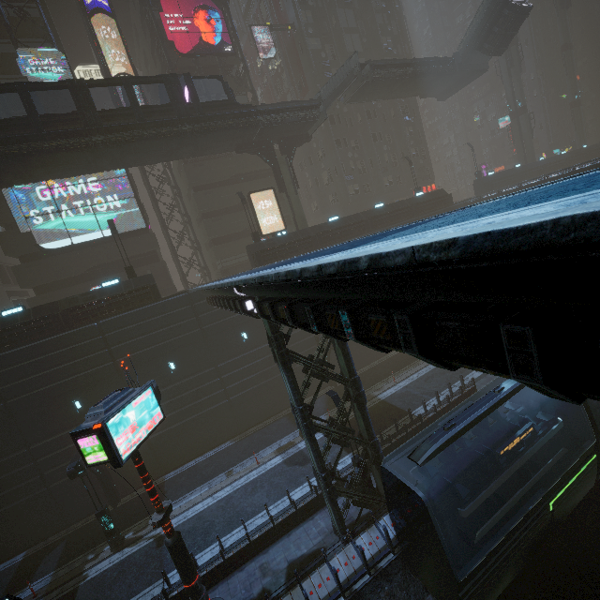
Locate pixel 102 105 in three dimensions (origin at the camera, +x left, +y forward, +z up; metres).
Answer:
(43.54, 66.19, 42.92)

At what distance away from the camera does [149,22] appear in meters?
31.0

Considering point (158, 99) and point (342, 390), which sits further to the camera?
point (158, 99)

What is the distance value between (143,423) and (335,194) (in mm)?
37487

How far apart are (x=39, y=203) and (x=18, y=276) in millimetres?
6661

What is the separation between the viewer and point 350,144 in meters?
39.1

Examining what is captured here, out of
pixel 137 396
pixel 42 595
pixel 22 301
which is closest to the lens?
pixel 137 396

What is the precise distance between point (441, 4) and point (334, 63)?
48986 mm

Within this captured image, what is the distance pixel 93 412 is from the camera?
30.9 ft

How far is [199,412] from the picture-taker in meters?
22.6

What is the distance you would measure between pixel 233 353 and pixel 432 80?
123ft

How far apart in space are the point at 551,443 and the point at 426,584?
7.14 meters

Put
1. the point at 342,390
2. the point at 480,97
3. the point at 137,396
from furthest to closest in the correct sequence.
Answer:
the point at 480,97 → the point at 342,390 → the point at 137,396

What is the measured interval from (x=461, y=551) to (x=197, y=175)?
1387 inches

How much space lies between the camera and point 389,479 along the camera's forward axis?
9.95 metres

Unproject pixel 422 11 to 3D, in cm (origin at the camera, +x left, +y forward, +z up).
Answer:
(-2745, 6731, 6468)

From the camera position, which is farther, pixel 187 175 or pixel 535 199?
pixel 187 175

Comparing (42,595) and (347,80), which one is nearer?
(42,595)

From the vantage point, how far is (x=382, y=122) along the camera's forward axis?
141 ft

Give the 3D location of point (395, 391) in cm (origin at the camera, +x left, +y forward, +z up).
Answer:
(-729, 2298, -700)

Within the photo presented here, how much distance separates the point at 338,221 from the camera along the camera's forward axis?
92.5 feet

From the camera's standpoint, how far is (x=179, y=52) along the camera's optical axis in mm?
29781

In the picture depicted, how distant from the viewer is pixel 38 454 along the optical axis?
18.7 meters
